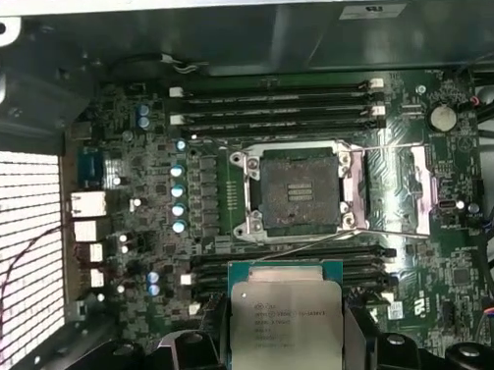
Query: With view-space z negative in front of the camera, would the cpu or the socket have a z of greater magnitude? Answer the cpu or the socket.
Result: the socket
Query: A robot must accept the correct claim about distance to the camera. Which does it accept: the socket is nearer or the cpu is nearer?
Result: the cpu is nearer
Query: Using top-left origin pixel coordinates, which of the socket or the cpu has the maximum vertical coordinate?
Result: the cpu
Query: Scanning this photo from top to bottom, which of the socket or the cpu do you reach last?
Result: the cpu
